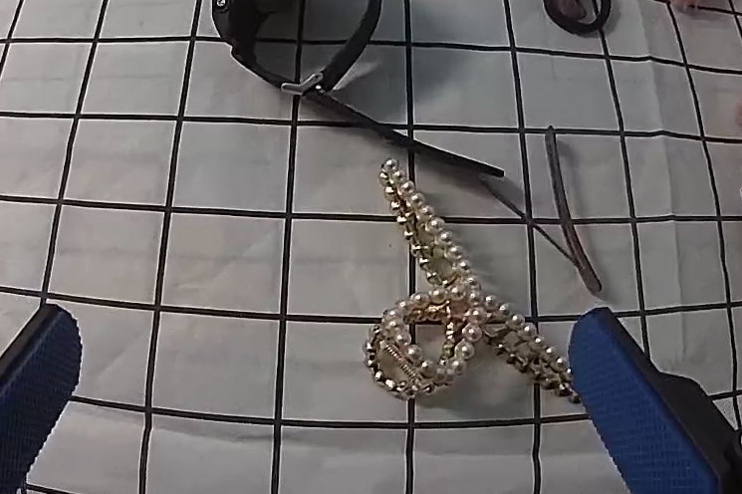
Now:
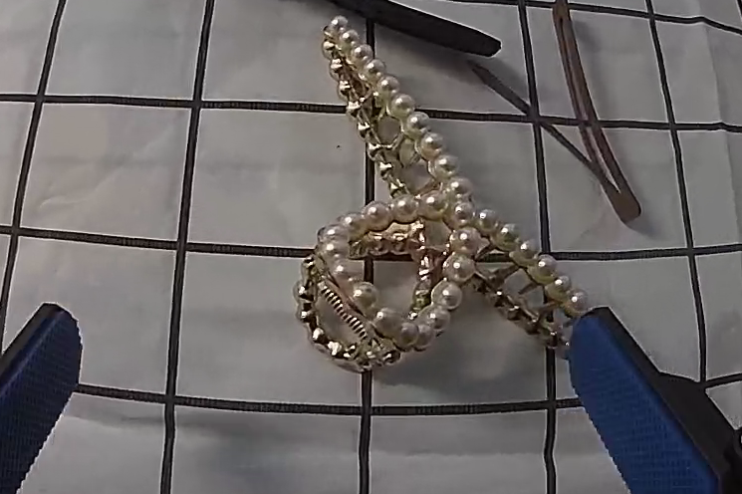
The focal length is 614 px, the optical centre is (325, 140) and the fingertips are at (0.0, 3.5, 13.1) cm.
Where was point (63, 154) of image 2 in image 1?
[190, 252]
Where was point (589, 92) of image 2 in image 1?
[567, 199]
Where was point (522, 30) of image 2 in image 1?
[521, 153]
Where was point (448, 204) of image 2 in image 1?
[465, 293]
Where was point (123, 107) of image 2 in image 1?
[233, 217]
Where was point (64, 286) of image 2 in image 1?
[198, 345]
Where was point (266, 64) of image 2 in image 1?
[336, 184]
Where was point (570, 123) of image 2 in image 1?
[554, 222]
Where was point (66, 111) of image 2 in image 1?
[189, 219]
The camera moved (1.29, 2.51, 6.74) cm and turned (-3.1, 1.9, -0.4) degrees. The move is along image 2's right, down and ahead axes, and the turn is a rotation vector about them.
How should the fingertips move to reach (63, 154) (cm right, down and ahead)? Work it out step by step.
Same point in image 1: (190, 252)
Lens distortion: too large to triangulate
Estimated depth ≈ 15.3 cm
Right of the camera ≈ -7.0 cm
Down from the camera ≈ 0.4 cm
Offset = (right, down, depth) − fingertips = (-7.0, 0.4, 15.3) − (0.0, 3.5, 13.1) = (-7.0, -3.1, 2.2) cm
Between the fingers? no
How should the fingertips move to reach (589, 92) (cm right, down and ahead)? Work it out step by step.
Same point in image 1: (567, 199)
Lens distortion: too large to triangulate
Estimated depth ≈ 16.6 cm
Right of the camera ≈ 7.6 cm
Down from the camera ≈ -1.4 cm
Offset = (right, down, depth) − fingertips = (7.6, -1.4, 16.6) − (0.0, 3.5, 13.1) = (7.6, -4.9, 3.5) cm
Between the fingers? no
